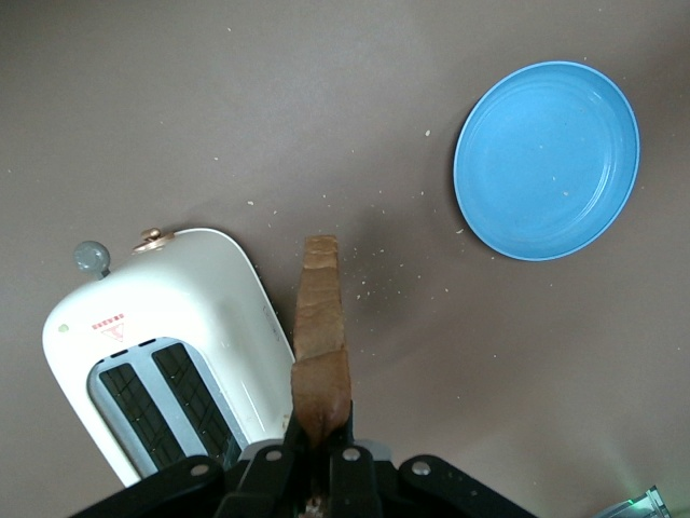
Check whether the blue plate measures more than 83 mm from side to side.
Yes
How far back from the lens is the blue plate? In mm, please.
441
